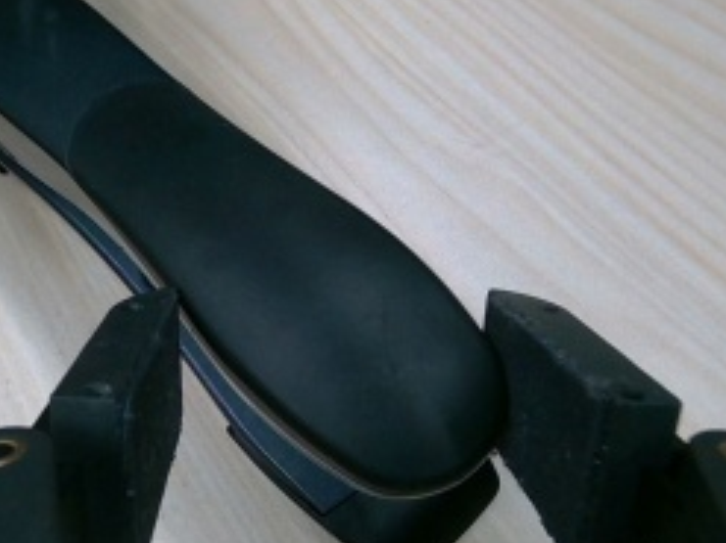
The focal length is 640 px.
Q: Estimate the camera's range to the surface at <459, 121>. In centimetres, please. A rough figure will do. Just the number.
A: 23
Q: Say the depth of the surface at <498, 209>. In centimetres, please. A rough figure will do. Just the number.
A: 21
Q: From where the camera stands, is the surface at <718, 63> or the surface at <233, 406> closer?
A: surface at <233, 406>
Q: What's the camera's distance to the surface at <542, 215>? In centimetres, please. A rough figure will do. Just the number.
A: 21
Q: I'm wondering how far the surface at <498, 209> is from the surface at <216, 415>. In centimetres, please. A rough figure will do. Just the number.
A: 11
